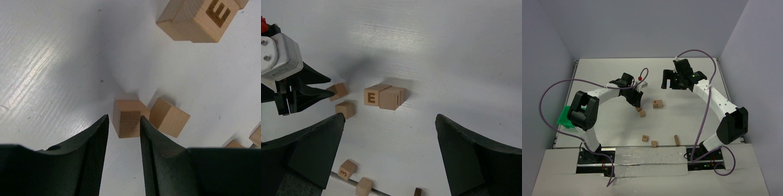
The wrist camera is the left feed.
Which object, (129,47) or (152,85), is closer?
(129,47)

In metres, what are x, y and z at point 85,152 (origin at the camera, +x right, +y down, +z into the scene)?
(-0.020, 0.024, 0.072)

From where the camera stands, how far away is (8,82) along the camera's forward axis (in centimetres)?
13.8

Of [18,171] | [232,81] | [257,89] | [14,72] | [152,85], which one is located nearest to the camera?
[18,171]

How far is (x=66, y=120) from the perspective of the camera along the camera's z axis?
0.164 metres

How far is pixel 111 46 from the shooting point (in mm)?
154

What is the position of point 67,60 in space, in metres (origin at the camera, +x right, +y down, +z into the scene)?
(-0.058, -0.036, 0.146)

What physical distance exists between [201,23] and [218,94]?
135mm

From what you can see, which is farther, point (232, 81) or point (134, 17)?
point (232, 81)

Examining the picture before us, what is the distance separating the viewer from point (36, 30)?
132 millimetres

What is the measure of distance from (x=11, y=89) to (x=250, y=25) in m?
0.272

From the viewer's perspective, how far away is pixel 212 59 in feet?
0.639

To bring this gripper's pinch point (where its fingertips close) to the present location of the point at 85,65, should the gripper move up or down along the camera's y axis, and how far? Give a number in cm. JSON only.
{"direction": "up", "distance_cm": 5.0}

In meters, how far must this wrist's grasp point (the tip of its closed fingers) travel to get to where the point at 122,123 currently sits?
0.006

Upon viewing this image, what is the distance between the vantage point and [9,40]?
0.129 meters

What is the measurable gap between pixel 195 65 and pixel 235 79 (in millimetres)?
73

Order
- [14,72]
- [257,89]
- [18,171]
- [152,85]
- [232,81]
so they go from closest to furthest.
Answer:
1. [18,171]
2. [14,72]
3. [152,85]
4. [232,81]
5. [257,89]

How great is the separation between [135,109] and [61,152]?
0.321 feet

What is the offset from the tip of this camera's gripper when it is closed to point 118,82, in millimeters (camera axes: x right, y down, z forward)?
(-6, -35, 19)

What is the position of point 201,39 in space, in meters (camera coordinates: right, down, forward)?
(0.058, -0.049, 0.129)

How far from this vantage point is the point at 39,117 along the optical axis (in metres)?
0.155

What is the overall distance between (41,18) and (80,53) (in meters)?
0.040

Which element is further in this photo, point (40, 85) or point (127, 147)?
point (127, 147)

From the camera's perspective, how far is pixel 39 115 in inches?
6.08

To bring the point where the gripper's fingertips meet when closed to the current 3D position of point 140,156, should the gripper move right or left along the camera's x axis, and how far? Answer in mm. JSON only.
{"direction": "right", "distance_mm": 19}

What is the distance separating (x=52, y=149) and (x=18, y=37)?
0.108 metres

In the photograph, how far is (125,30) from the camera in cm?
15.3
